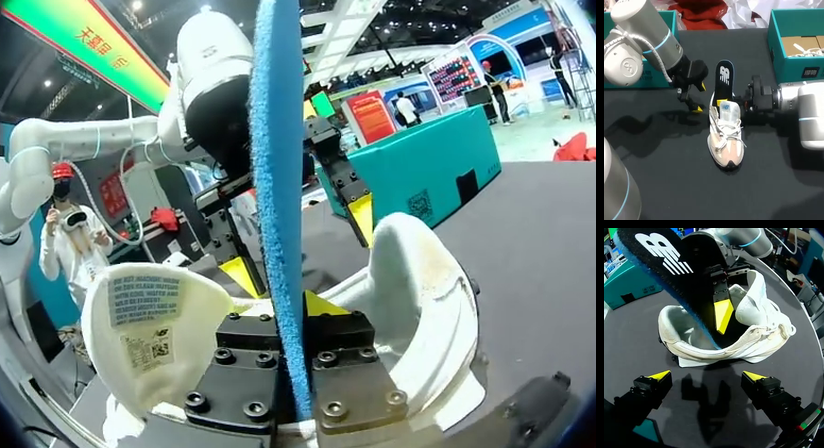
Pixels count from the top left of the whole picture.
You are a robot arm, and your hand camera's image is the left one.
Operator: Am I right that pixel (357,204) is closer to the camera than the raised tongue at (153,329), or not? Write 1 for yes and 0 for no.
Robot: 0
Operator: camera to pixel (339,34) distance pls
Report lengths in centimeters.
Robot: I'd say 563.1 cm.
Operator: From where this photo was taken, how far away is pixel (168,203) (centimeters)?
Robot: The depth is 461.1 cm.
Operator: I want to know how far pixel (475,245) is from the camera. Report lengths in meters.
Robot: Close to 0.208 m.
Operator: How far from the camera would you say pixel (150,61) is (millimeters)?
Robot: It's 3673 mm away.
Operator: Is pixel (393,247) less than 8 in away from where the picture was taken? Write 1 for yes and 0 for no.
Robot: 1
